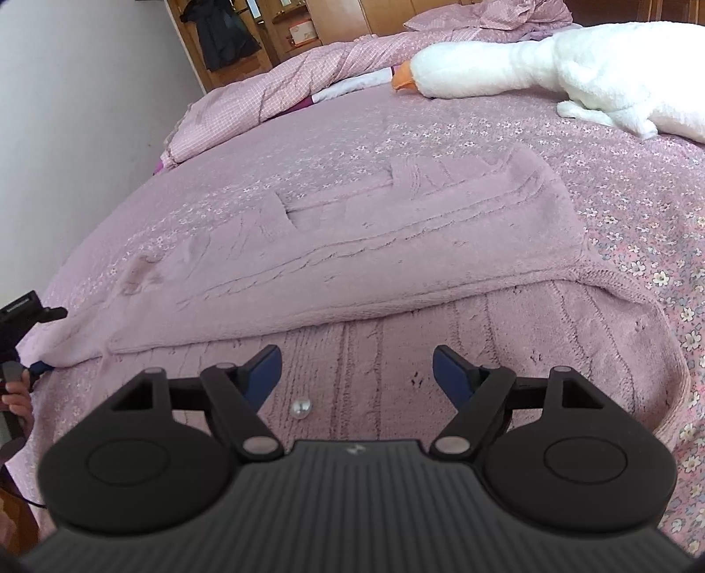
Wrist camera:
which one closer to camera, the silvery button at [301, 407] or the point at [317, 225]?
the silvery button at [301, 407]
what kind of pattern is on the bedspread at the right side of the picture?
it has a print of small flowers.
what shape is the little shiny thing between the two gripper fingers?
it's round.
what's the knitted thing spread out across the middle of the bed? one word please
sweater
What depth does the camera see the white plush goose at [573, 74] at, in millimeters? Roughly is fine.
317 mm
